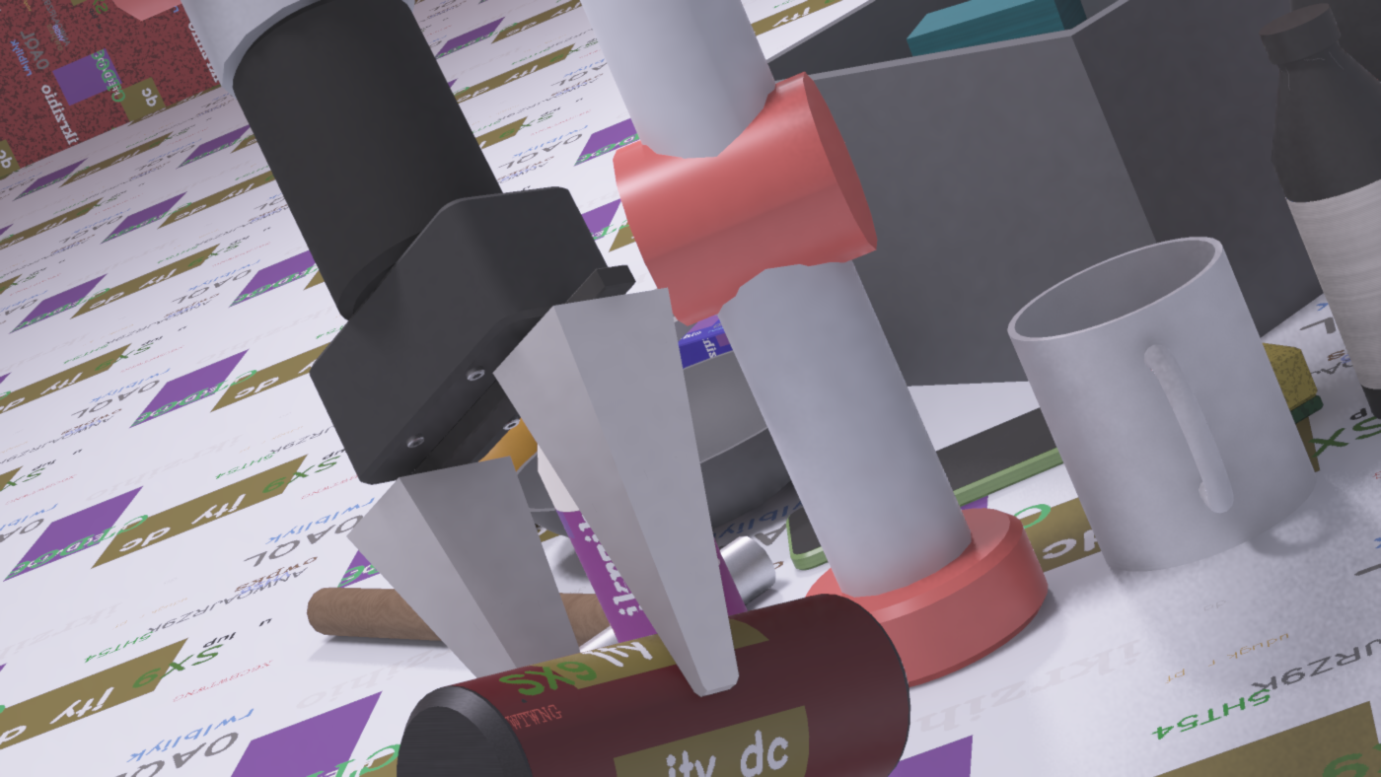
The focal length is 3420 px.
How far is point (1224, 73) beyond the mug at (1163, 404) as seen from the camera? In meters, please. Leave out the unit.

0.24

How far is point (134, 653) beyond point (830, 547) as seen from the camera? In meters, please. Leave out the unit.

0.54

How far is the bottle at (1333, 174) beyond point (640, 434) as seen from the camera? In meters, please. Leave out the unit.

0.51

How far is point (512, 435) beyond point (1079, 445) as seen from the camera? In meters, please. Leave out the unit.

0.43

From where this photo was taken, how far away is point (1318, 726)? In meters, please. Leave out the unit.

1.16

Estimate the distance that separates the bottle at (1333, 174) and point (134, 653). In meters, please. Leave out the unit.

0.82

Between the mug at (1163, 404) and point (1079, 445), what's the distance? In meters, please. Leave out the unit.

0.04

